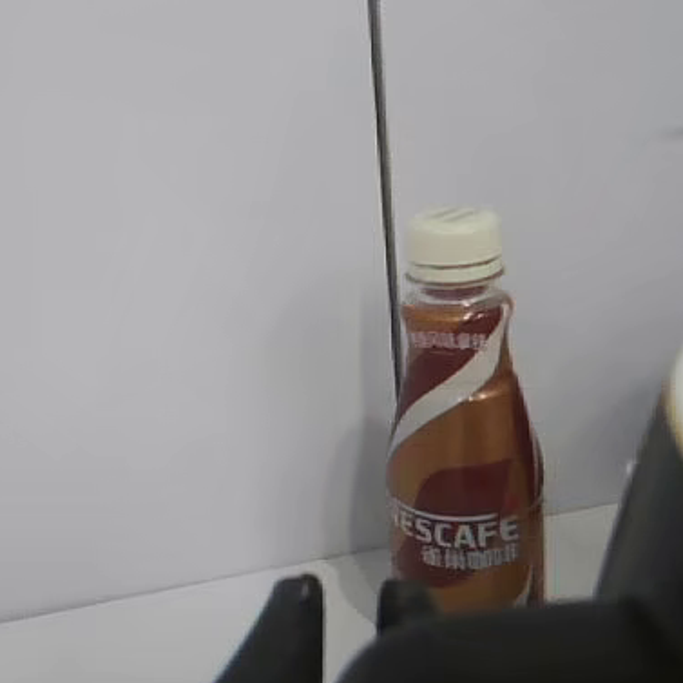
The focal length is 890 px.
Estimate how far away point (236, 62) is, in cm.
31.7
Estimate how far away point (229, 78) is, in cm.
31.9
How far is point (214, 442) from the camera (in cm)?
37.1
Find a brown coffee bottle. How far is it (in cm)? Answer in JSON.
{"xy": [462, 448], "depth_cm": 29.8}
